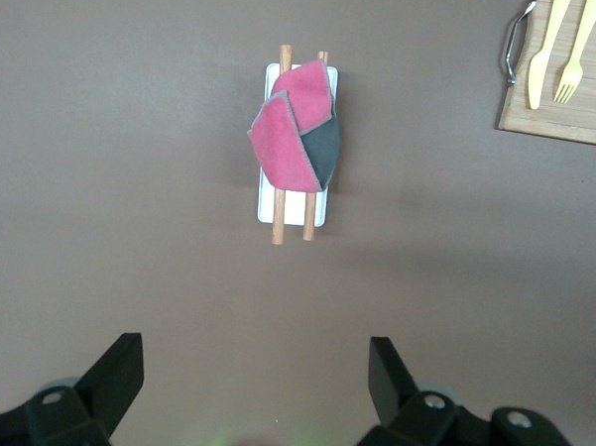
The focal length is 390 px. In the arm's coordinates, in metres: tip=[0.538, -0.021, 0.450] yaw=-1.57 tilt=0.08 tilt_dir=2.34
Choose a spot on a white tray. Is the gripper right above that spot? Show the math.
White tray: at (293, 215)
Going straight down, the gripper lands at: (292, 212)
Error right in the picture ≈ 0.001 m
Error up in the picture ≈ -0.006 m
Picture right, in the arm's axes = (cos(yaw), sin(yaw)) = (cos(-1.57), sin(-1.57)) = (0.001, -1.000)
Picture up, in the arm's axes = (-sin(yaw), cos(yaw)) = (1.000, 0.001)
Move = error right × picture right + error up × picture up = 0.001 × (0.001, -1.000) + (-0.006) × (1.000, 0.001) = (-0.006, -0.001) m
Goal = tip + move = (0.538, -0.021) + (-0.006, -0.001) = (0.532, -0.022) m
Distance to move = √((-0.006)² + (-0.001)²) = 0.006 m
Lined up (within 0.02 m)? 0.006 < 0.02, so yes
